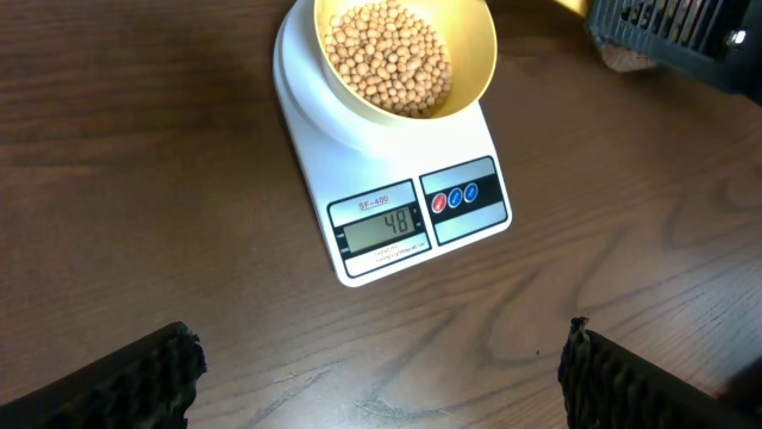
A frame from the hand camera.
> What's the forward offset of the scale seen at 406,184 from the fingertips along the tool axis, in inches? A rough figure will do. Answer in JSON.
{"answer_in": 8}
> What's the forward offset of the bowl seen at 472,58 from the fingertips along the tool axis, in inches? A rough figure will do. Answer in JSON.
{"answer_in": 9}
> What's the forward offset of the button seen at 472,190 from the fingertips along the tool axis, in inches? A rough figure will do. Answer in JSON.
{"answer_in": 8}
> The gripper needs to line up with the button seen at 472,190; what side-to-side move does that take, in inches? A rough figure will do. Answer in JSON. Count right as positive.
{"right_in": 3}
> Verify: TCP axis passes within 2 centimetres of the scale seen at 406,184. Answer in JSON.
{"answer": false}
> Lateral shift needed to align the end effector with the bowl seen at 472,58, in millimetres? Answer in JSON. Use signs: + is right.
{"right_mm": 61}
